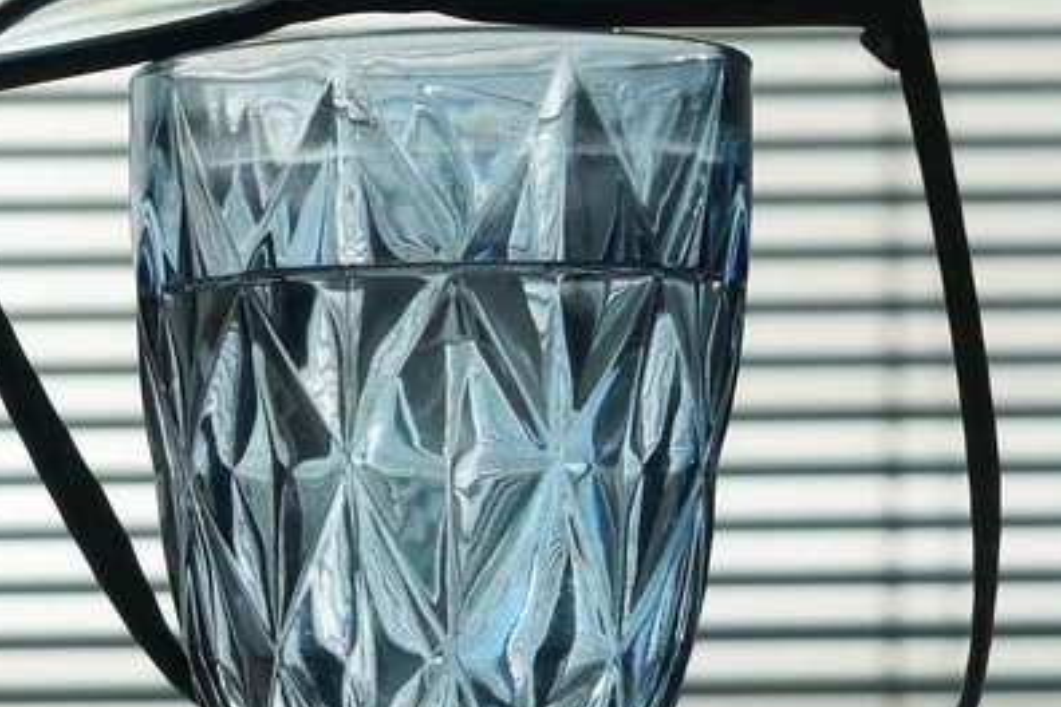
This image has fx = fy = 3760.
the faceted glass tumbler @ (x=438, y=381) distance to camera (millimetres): 487
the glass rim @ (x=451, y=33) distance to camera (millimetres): 479
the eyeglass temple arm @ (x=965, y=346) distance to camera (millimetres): 520
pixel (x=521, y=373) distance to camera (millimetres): 489
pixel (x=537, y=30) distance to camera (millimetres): 481
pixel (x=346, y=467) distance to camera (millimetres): 490
